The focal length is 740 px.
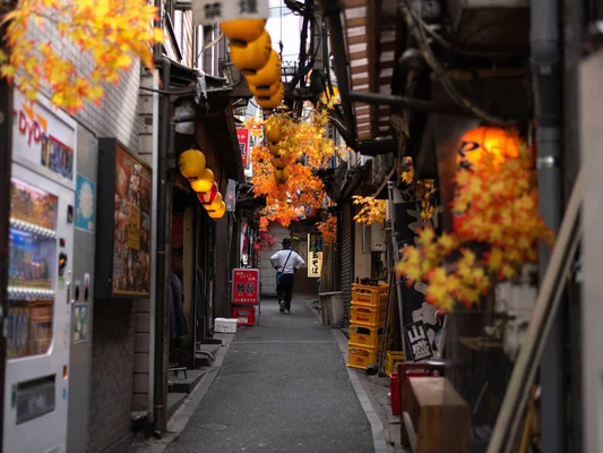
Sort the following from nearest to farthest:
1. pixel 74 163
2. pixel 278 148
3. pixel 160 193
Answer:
pixel 74 163
pixel 160 193
pixel 278 148

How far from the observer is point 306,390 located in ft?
43.4

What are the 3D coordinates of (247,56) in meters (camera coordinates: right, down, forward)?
(-0.51, -1.59, 6.94)

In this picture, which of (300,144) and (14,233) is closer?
(14,233)

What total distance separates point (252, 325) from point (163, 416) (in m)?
13.2

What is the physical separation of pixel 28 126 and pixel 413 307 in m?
7.28

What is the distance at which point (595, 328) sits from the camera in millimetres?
3586

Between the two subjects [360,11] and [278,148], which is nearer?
[360,11]

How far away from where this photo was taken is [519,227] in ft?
14.9

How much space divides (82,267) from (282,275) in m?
20.9

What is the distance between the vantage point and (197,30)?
1794cm

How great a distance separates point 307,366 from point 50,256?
32.6 feet

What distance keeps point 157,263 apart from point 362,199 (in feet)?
30.1

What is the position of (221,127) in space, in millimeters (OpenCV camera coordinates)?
(-1582, -1950, 14646)

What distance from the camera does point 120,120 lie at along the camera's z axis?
9.22 metres

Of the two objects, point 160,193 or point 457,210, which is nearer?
point 457,210

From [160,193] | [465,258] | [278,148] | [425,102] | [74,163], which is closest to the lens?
[465,258]

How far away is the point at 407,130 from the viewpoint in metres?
8.44

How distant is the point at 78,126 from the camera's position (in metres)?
7.12

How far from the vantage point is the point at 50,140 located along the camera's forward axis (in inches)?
250

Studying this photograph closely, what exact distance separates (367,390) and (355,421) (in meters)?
2.38

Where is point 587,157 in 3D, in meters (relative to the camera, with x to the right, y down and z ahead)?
(1.43, -0.34, 3.74)

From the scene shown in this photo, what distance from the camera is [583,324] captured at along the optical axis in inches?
155
